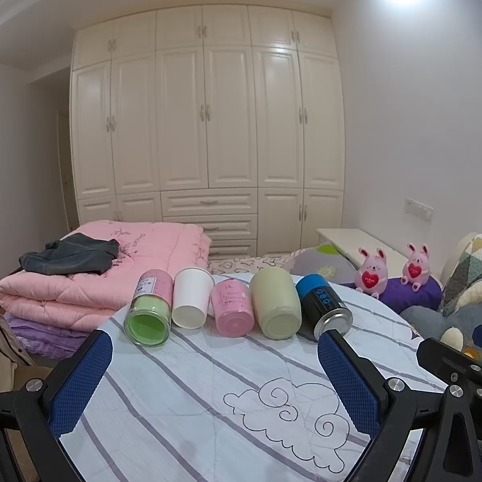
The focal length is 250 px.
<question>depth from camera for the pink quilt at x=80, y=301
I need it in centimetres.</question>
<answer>83.0 centimetres</answer>
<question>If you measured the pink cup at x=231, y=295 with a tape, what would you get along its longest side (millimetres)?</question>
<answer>89 millimetres</answer>
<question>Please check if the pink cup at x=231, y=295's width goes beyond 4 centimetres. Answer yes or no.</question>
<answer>Yes</answer>
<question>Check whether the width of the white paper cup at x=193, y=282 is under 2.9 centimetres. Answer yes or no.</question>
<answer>No</answer>
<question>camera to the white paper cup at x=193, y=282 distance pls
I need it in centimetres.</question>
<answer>40.0 centimetres</answer>
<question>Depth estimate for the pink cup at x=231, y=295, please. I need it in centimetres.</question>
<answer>36.4 centimetres</answer>
